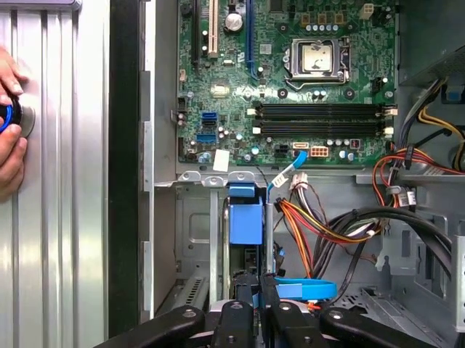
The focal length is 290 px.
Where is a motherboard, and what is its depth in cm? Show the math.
Position in the image: (283, 77)
Endpoints: (178, 83), (394, 83)
Apparent size = 394 − 178 = 216 px
Real size ≈ 24.9 cm
Depth = focal length × real size ÷ apparent size = 290 × 24.9 ÷ 216 = 33.4 cm
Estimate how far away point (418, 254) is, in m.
0.282
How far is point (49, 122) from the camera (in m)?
0.362
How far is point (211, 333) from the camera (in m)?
0.106
